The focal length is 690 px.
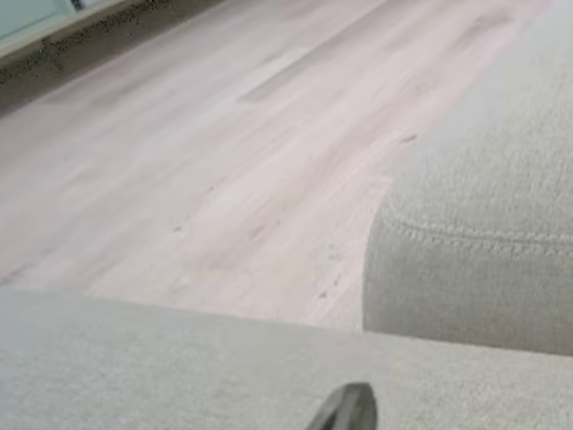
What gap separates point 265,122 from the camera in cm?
167.8

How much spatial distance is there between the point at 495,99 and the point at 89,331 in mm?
298

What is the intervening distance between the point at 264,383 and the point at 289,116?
1.422 metres

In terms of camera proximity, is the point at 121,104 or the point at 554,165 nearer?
the point at 554,165

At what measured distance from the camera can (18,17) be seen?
2.283m

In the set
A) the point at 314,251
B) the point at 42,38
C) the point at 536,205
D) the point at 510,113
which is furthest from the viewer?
the point at 42,38

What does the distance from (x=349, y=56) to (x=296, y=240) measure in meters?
0.870

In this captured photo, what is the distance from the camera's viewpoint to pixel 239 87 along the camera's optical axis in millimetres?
1946

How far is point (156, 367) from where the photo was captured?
31.1cm

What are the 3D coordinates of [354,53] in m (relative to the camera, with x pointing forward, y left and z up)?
(1.919, -0.183, 0.415)

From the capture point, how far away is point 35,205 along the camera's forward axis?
65.19 inches

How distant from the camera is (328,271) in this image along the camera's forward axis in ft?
3.532

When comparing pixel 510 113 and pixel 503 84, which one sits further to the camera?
pixel 503 84

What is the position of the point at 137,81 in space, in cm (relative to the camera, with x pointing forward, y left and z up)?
(223.4, 39.0, 35.7)

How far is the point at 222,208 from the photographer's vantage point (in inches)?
53.66

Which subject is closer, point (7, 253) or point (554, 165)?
point (554, 165)

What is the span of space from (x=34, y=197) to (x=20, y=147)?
14.47 inches

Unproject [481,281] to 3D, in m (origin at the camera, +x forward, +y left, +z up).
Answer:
(0.386, -0.108, -0.035)

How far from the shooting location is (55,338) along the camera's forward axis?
363 millimetres

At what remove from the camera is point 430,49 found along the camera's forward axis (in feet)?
5.896

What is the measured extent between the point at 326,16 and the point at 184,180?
3.295ft

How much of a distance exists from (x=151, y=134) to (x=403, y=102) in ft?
2.021

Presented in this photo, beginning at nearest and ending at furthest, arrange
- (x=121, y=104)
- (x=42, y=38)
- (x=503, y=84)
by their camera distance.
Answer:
(x=503, y=84), (x=121, y=104), (x=42, y=38)
